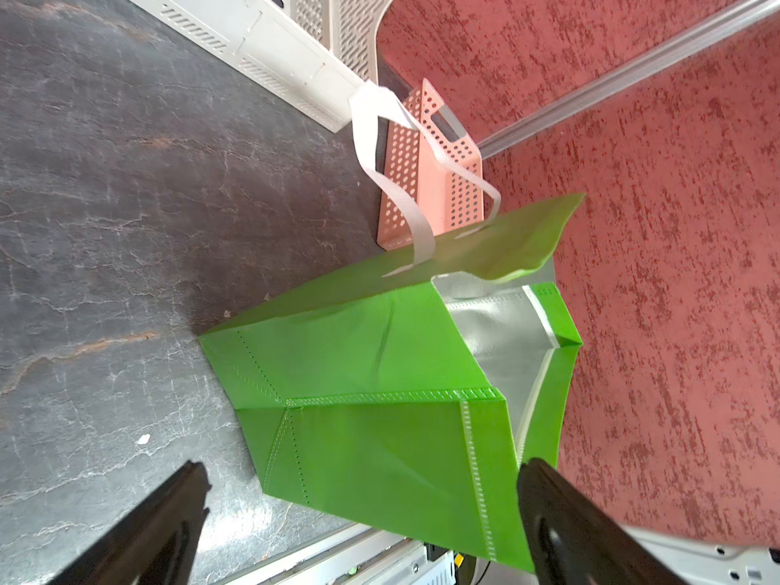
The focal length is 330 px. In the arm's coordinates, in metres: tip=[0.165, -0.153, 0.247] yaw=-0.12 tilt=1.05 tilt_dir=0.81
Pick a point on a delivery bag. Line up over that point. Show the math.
Delivery bag: at (380, 364)
Spot straight below the gripper: (140, 427)
Offset right in the picture ~ 0.062 m
Offset up in the picture ~ 0.037 m
Picture right, in the arm's axes = (cos(yaw), sin(yaw)) = (cos(-0.12), sin(-0.12)) = (0.993, -0.120)
Picture up, in the arm's axes = (-sin(yaw), cos(yaw)) = (0.120, 0.993)
Move = offset right * picture right + offset up * picture up = 0.062 * (0.993, -0.120) + 0.037 * (0.120, 0.993) = (0.066, 0.029) m
Goal = tip + move = (0.165, -0.153) + (0.066, 0.029) = (0.231, -0.124) m
Distance to move = sqrt(0.066**2 + 0.029**2) = 0.072 m
Lined up before moving (within 0.02 m)? 0.072 >= 0.02, so no
